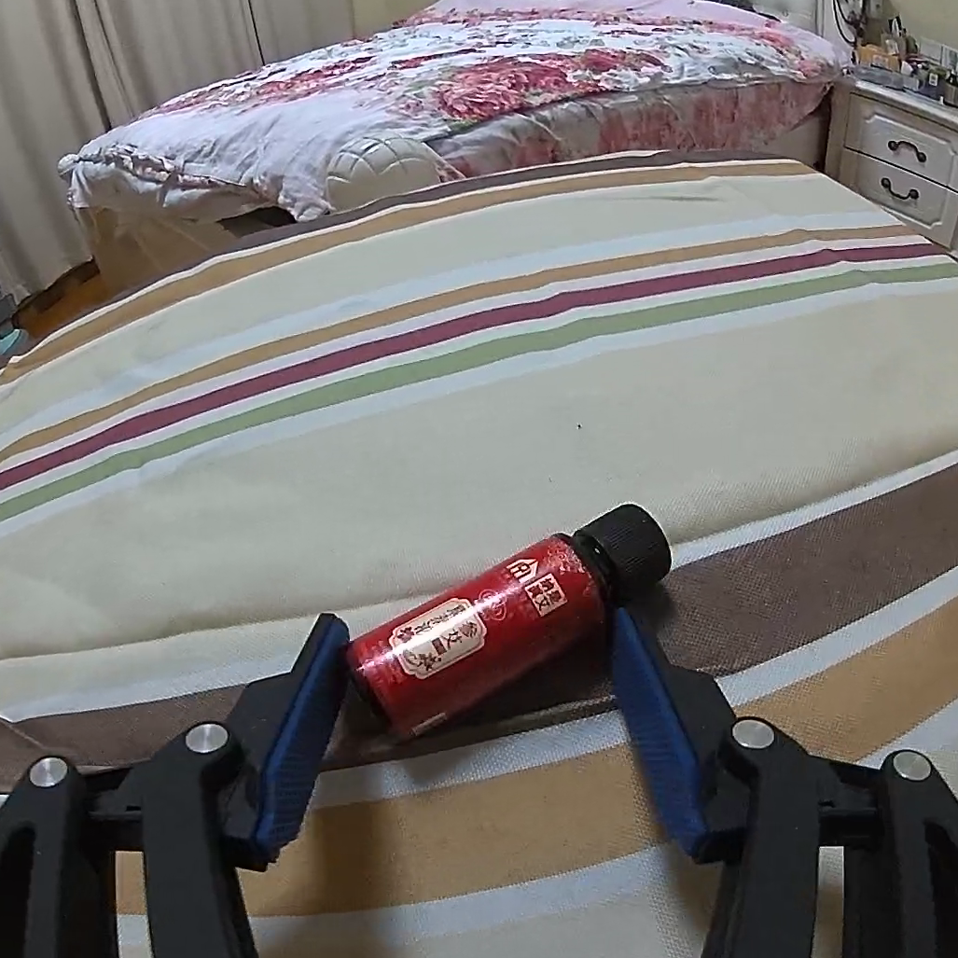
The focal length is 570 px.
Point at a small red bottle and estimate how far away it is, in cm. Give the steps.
Location: (440, 657)
Opposite edges: (488, 570), (538, 664)
Apparent size = √((538 - 488)² + (664 - 570)²) = 106 px
Actual size ≈ 2.1 cm
Depth = focal length × actual size / apparent size = 570 × 2.1 / 106 = 11.3 cm
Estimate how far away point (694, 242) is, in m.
0.23
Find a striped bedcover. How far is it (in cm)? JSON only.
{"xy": [353, 409], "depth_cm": 18.5}
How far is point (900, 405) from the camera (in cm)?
15.5
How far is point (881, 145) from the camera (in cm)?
113.4
